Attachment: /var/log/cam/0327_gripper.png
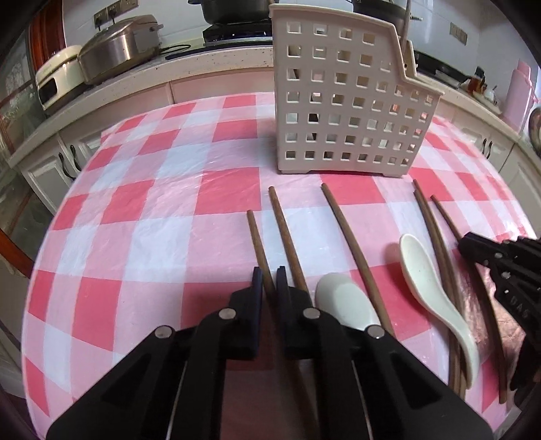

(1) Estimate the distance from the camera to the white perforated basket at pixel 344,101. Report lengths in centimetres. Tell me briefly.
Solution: Roughly 13.0 centimeters.
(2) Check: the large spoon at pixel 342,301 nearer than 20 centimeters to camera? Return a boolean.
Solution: true
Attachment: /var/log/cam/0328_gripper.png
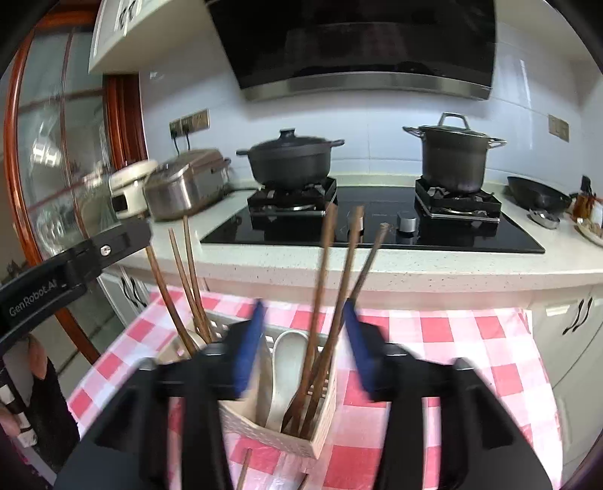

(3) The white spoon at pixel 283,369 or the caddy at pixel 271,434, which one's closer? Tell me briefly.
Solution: The caddy is nearer.
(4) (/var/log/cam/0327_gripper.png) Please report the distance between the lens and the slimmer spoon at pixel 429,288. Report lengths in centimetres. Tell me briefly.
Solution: 11.0 centimeters.
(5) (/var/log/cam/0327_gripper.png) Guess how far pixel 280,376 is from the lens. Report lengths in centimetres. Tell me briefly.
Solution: 9.4 centimeters.
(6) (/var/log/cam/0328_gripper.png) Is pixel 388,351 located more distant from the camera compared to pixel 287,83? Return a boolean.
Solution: false
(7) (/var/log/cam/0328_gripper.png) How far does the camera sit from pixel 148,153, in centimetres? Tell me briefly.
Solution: 103.5 centimeters.
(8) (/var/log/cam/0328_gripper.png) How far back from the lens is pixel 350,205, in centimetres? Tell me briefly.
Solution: 60.2 centimeters or so.
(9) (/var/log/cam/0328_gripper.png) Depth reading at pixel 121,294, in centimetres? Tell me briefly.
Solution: Around 68.7 centimeters.
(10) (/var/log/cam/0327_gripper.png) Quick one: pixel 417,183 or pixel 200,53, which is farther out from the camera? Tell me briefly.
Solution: Pixel 200,53 is further.
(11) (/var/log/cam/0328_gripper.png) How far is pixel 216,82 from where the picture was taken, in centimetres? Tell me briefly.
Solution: 77.6 centimeters, roughly.
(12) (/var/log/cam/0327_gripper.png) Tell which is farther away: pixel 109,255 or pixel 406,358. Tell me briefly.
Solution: Pixel 109,255 is deeper.
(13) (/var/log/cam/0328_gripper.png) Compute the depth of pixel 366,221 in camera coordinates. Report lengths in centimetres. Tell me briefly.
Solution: Approximately 50.4 centimeters.
